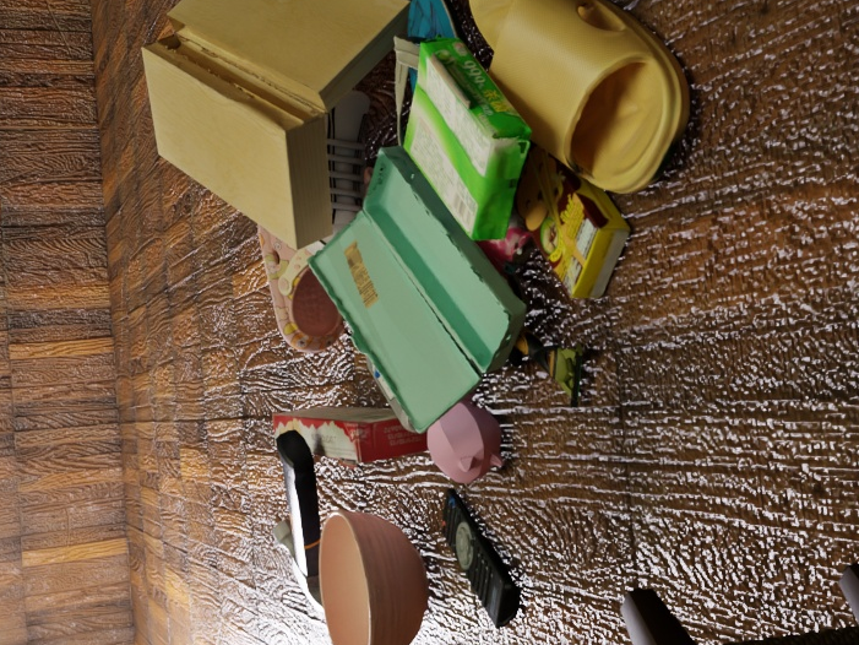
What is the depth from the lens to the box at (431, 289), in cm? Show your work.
Opposite edges: (369, 182), (507, 358)
Real span across the view ≈ 17.0 cm
Span in the image = √((507 - 369)² + (358 - 182)²) = 224 px
Focal length ≈ 1120 px
Distance = focal length · real span / span in the image = 1120 · 17.0 / 224 = 85.0 cm
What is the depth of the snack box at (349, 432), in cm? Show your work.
Opposite edges: (273, 434), (425, 435)
Real span across the view ≈ 15.3 cm
Span in the image = √((425 - 273)² + (435 - 434)²) = 152 px
Distance = focal length · real span / span in the image = 1120 · 15.3 / 152 = 112.7 cm
